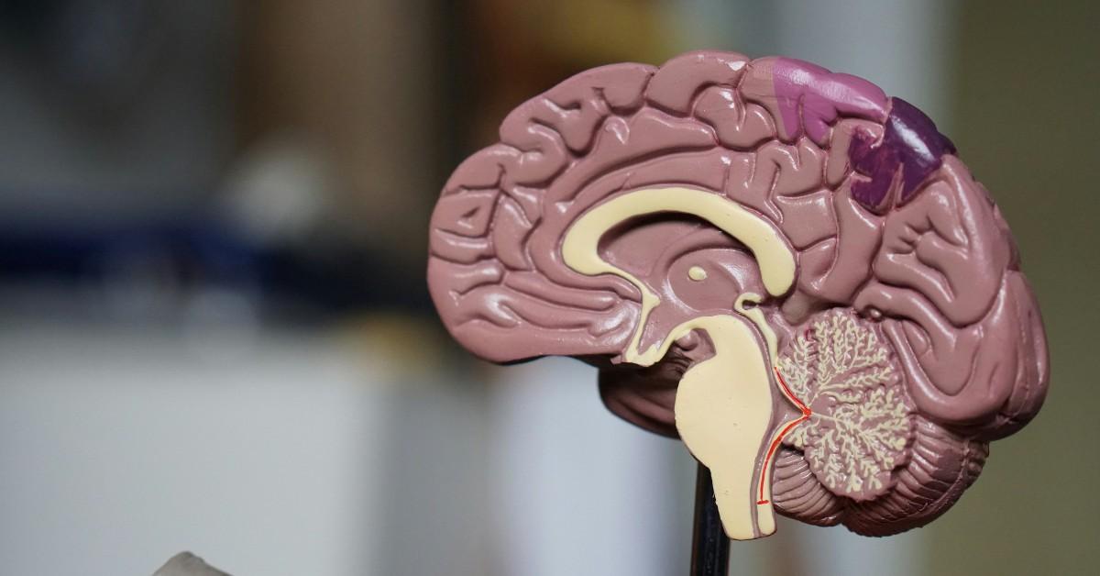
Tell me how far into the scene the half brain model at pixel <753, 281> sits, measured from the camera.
15.0 inches
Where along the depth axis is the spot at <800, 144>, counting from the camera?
14.6 inches
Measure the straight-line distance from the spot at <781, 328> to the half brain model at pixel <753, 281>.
0.5 inches
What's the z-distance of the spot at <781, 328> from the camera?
15.0 inches
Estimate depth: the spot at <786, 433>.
14.8 inches
